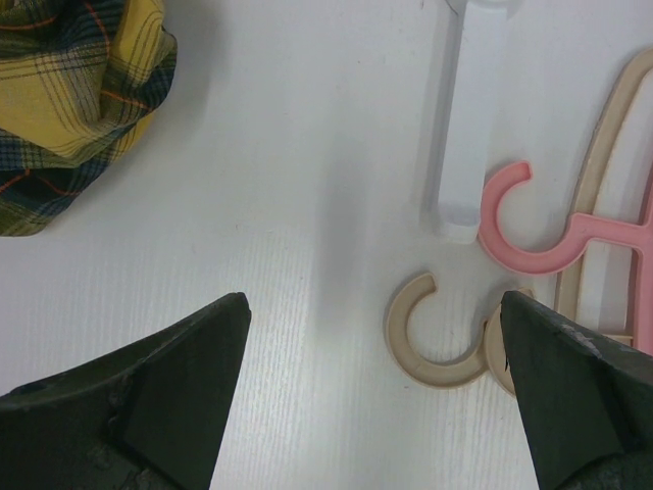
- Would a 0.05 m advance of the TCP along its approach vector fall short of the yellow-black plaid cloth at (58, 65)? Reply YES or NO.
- YES.
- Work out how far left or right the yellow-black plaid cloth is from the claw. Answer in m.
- 0.145 m to the left.
